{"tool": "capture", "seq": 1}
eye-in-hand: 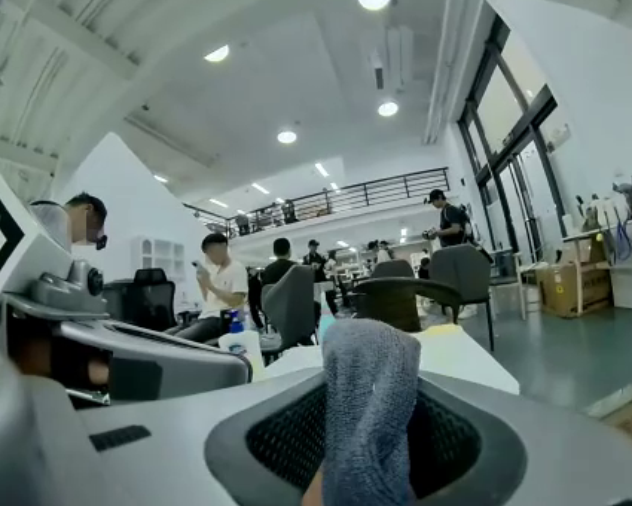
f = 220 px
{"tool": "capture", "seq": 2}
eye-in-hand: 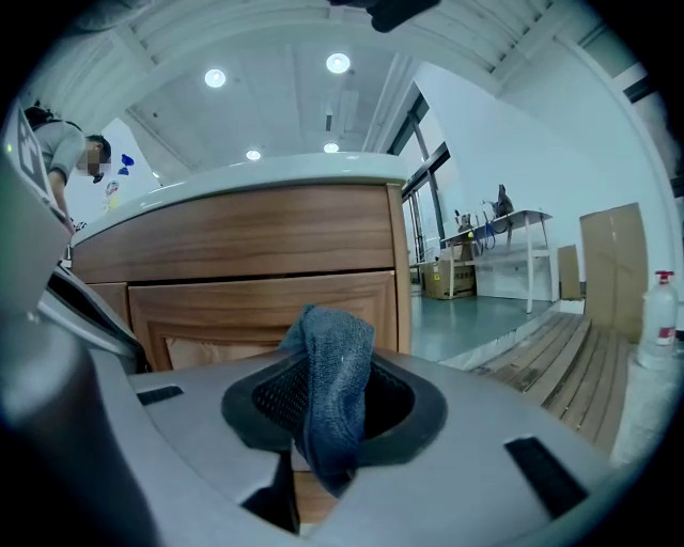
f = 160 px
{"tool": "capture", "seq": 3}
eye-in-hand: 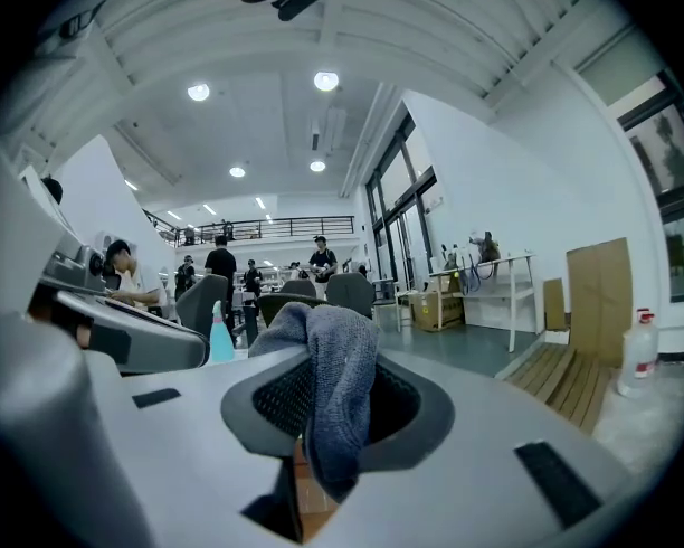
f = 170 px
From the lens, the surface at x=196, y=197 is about 5.47 metres away.
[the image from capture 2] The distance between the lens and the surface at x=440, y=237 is 3.00 metres.
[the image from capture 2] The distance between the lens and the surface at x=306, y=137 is 4.52 metres.
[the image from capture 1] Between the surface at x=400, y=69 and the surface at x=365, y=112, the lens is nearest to the surface at x=400, y=69.
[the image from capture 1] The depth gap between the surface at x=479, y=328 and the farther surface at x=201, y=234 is 3.27 metres.
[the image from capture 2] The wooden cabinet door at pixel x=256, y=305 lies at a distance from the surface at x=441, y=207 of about 3.76 metres.
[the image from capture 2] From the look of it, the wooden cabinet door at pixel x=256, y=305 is 0.11 metres from the camera.
